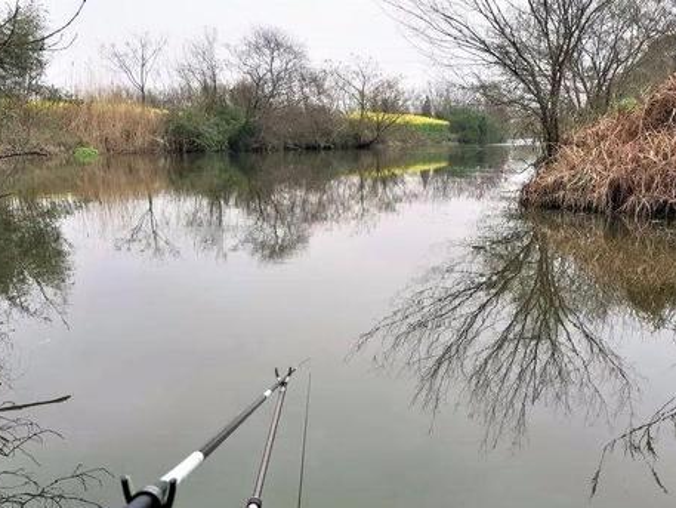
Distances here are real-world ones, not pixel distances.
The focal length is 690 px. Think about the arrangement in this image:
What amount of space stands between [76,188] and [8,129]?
1.69m

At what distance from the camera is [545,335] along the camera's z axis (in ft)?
13.8

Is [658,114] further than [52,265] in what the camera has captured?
Yes

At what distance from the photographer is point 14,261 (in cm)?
669

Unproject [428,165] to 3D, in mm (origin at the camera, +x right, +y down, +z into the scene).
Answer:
(3037, -2988, 23204)

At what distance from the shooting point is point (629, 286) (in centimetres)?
523

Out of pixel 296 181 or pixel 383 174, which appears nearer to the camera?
pixel 296 181

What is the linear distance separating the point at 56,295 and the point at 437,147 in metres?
37.5

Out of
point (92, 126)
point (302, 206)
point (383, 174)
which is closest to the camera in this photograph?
point (302, 206)

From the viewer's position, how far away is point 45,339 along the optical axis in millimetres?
4275

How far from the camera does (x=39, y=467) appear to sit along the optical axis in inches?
104

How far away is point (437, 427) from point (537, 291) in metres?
2.58

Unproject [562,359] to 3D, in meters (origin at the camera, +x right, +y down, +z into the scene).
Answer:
(1.24, 0.58, 3.80)

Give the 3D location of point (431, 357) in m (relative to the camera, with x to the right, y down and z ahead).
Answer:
(0.53, 0.59, 3.93)

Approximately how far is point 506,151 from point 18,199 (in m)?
24.4

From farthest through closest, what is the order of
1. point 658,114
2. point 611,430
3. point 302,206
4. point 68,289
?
point 302,206 → point 658,114 → point 68,289 → point 611,430

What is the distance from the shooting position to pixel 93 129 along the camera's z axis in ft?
88.1

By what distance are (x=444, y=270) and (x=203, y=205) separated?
6.24 meters

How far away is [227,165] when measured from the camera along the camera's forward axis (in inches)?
883

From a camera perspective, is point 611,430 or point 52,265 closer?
point 611,430

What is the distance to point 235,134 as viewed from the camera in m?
31.9

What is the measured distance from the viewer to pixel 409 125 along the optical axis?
40.2 meters

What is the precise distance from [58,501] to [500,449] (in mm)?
1659
